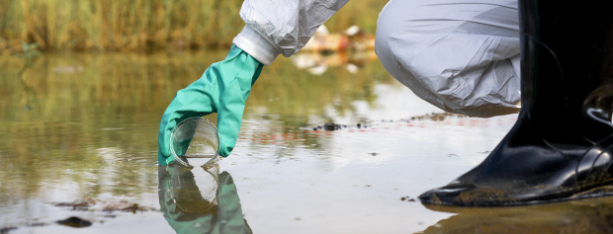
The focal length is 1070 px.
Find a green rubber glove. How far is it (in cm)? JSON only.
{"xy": [213, 99], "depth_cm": 151.7}
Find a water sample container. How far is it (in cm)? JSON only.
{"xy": [195, 142], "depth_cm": 155.7}
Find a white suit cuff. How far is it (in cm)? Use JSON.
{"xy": [257, 45], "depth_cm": 150.7}
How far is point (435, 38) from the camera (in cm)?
155.9
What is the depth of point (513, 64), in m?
1.548
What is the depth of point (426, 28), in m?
1.567
